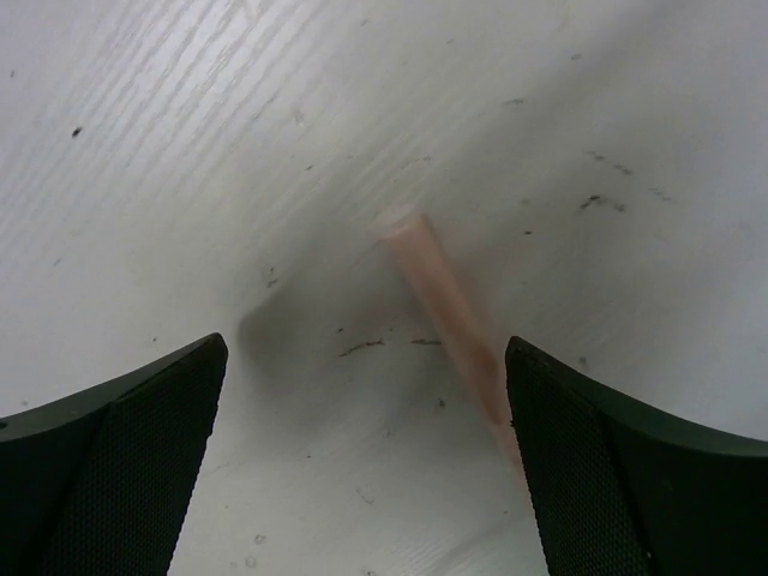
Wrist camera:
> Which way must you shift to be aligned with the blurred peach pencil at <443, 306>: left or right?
right
